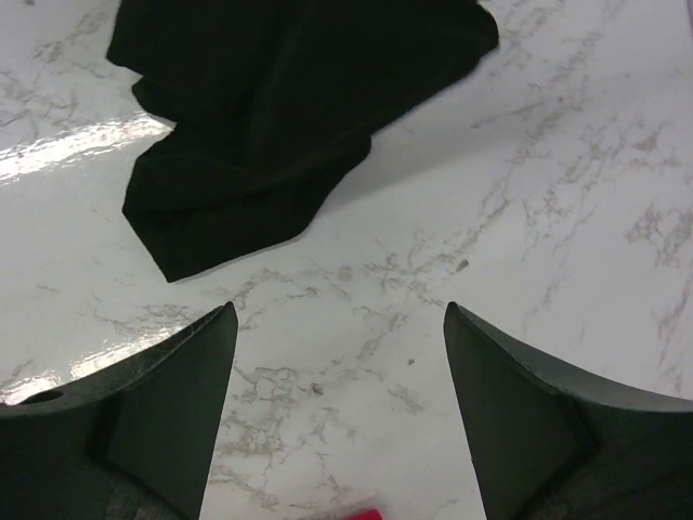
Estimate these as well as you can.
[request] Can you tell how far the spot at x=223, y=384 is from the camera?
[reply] 0.134 m
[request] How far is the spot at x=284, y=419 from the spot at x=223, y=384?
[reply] 0.221 m
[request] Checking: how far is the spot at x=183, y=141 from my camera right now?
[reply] 0.292 m
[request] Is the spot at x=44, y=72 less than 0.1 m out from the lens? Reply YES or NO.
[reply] NO
